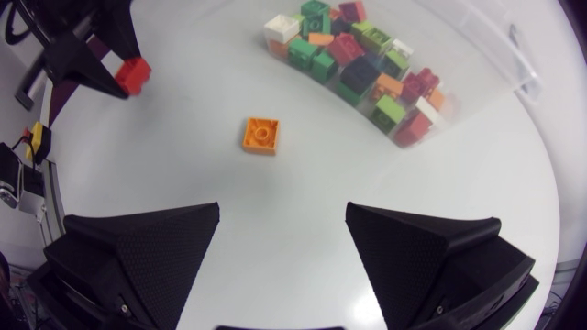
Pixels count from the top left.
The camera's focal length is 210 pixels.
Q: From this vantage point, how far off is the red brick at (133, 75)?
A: Approx. 13.8 cm.
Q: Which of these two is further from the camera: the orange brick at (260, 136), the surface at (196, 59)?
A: The surface at (196, 59).
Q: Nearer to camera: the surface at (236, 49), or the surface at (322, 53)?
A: The surface at (322, 53).
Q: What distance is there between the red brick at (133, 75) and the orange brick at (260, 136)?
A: Approx. 14.1 cm.
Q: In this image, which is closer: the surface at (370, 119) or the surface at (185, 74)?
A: The surface at (370, 119).
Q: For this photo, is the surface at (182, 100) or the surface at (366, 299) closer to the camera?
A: The surface at (366, 299).
